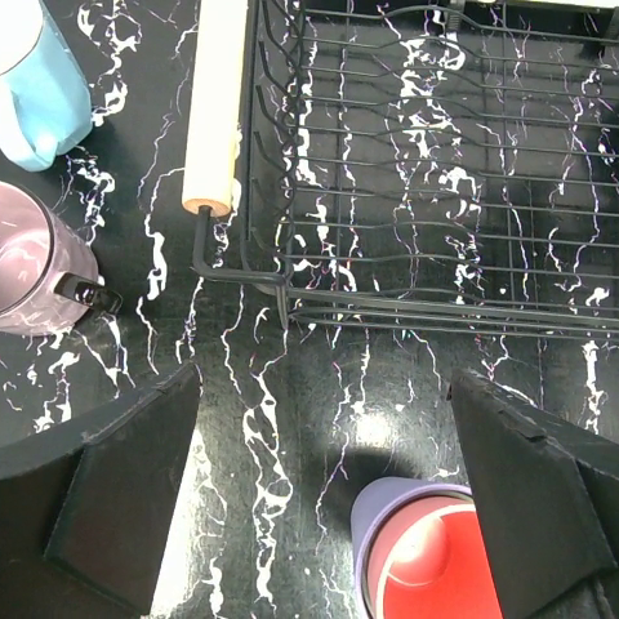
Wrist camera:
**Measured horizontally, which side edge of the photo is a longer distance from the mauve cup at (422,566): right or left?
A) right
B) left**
B

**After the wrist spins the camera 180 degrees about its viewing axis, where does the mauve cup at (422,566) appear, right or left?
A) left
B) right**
A

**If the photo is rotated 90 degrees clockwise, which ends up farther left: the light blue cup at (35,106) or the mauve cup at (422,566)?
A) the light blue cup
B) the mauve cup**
B

